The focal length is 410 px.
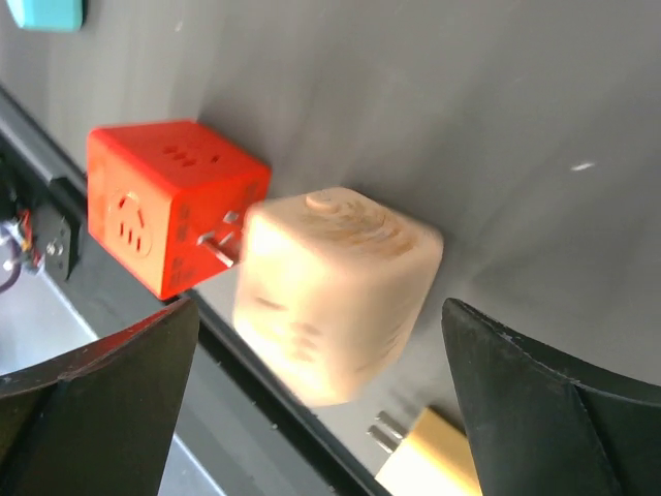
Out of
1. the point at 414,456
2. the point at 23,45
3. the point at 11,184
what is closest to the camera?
the point at 414,456

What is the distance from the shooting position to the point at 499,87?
0.14 meters

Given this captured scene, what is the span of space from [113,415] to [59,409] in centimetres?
1.9

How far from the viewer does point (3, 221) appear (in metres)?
0.36

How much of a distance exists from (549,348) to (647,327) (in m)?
0.06

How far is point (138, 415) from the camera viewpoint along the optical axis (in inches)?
3.99

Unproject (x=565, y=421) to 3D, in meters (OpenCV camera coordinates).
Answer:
(0.043, 0.031, 0.073)

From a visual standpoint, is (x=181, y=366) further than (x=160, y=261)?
No

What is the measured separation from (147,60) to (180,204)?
0.12 m

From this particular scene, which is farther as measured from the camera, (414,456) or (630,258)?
(414,456)

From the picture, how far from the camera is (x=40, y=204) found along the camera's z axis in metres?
0.34

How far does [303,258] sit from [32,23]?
0.764 ft

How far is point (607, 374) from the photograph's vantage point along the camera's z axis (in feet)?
0.27

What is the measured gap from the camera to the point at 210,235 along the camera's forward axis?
0.617ft

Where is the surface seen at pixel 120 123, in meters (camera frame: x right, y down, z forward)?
(-0.136, -0.083, 0.261)

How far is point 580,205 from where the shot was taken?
13.2cm

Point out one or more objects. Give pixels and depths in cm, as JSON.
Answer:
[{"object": "blurred beige cube adapter", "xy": [331, 295], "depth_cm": 12.7}]

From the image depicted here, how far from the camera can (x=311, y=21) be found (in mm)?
165
